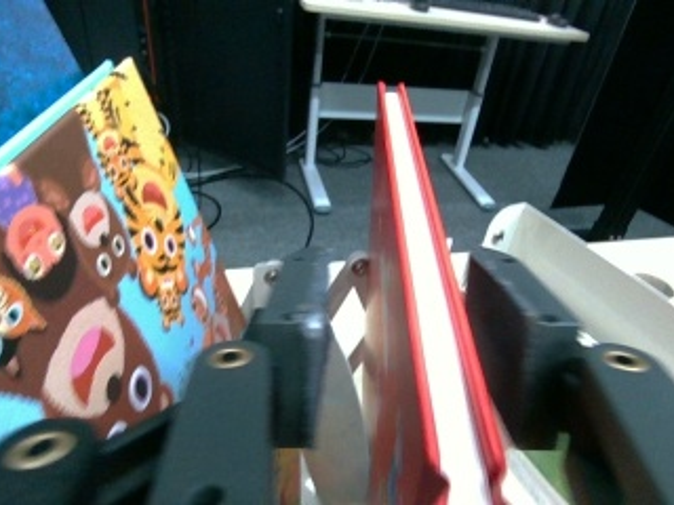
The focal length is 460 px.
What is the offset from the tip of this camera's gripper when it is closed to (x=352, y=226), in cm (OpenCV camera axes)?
(5.1, -11.4, 172.4)

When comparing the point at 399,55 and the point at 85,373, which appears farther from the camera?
the point at 399,55

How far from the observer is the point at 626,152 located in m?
1.56

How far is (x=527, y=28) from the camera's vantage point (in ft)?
5.50

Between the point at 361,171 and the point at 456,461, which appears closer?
the point at 456,461

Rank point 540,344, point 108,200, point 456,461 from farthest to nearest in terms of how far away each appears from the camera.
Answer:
1. point 108,200
2. point 540,344
3. point 456,461

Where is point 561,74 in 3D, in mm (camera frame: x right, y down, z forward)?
(1243, -986, 2460)

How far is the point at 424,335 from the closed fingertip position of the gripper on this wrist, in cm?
5.0

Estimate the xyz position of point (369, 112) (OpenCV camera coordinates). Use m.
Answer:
(0.154, -0.647, 2.105)

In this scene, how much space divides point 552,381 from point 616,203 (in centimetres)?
189.3

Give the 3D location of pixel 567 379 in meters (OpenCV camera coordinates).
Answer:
(0.036, 0.020, 0.070)

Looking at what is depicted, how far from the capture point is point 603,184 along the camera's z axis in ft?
5.38

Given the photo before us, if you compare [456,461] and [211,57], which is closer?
[456,461]

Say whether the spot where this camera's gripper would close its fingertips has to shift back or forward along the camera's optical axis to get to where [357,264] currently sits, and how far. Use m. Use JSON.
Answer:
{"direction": "forward", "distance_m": 0.124}

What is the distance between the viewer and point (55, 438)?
2.22 inches

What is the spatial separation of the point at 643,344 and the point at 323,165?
209.8 cm

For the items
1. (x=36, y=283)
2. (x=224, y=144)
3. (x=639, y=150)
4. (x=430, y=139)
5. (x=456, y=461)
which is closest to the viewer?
(x=456, y=461)

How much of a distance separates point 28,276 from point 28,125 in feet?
0.14

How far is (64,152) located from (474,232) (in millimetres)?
1853

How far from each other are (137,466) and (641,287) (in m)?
0.24

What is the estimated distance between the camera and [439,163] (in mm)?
2384

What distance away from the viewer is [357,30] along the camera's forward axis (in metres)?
2.11

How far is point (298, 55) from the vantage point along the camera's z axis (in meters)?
2.06

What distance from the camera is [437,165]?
235.1cm

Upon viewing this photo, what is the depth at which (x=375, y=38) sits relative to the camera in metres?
2.13

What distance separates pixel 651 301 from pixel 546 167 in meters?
2.56

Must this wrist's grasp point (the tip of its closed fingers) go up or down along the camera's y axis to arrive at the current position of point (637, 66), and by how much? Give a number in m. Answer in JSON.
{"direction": "up", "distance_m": 0.599}
